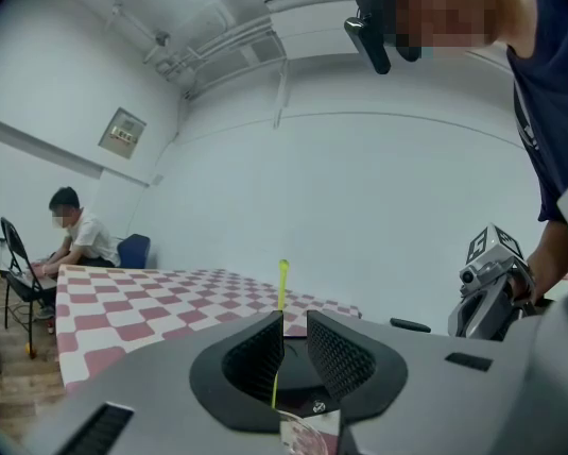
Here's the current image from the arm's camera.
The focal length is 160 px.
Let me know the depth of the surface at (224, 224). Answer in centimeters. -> 128.8
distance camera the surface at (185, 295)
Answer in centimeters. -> 55.7
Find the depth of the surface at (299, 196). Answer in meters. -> 1.083
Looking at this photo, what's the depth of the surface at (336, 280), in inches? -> 35.4
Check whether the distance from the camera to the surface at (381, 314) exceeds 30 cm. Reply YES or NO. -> YES
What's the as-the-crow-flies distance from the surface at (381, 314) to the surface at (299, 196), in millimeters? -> 908
